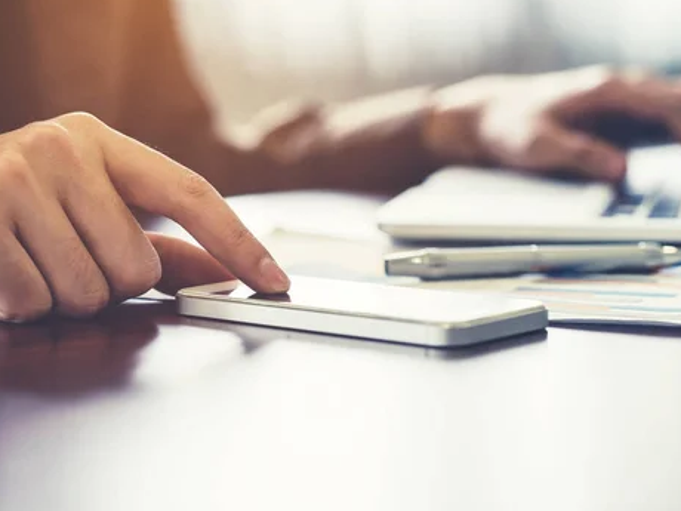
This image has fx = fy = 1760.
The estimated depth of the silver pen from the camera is 0.720 meters.
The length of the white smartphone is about 0.130 meters.
